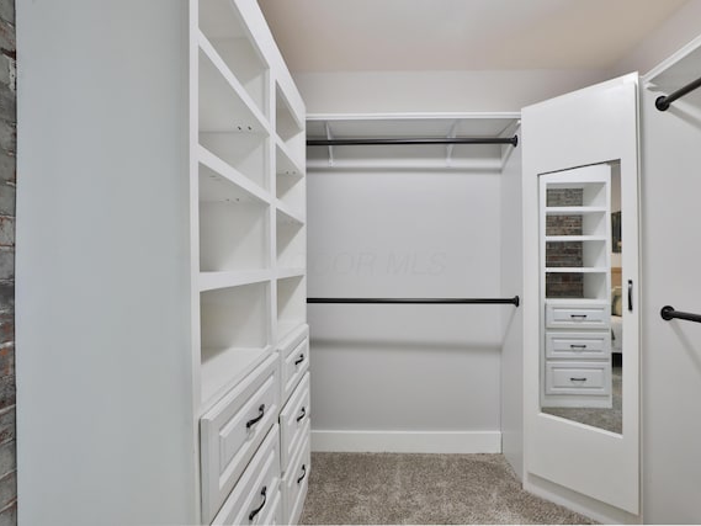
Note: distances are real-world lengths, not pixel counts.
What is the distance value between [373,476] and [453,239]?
1.50m

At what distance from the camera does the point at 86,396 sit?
78 cm

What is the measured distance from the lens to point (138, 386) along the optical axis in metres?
0.75

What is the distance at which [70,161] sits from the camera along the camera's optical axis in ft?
2.54

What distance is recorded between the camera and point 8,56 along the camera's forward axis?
81 centimetres

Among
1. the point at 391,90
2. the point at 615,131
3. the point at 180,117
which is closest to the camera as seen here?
the point at 180,117

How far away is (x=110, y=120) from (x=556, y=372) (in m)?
2.09

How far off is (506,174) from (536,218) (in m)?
0.43

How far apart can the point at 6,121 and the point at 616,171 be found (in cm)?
215

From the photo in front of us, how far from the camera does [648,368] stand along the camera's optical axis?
1508 mm

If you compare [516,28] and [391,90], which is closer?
[516,28]

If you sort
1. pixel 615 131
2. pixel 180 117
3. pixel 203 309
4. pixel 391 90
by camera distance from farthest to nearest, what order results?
pixel 391 90
pixel 615 131
pixel 203 309
pixel 180 117

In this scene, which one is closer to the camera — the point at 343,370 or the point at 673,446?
the point at 673,446

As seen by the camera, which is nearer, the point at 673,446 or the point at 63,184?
the point at 63,184

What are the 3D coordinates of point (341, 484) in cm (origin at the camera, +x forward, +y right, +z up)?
(191, -4, -123)

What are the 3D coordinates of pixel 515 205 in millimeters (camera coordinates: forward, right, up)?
(1943, 960, 335)

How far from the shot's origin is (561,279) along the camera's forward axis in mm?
1741

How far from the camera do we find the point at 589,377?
1689 mm

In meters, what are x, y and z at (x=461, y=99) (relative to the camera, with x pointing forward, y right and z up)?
(2.19, 0.72, 1.06)

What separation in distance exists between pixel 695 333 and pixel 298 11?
2.33 m

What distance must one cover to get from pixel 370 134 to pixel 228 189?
1424mm

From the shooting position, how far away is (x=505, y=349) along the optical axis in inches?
83.7

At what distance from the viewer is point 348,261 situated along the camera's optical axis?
227 cm
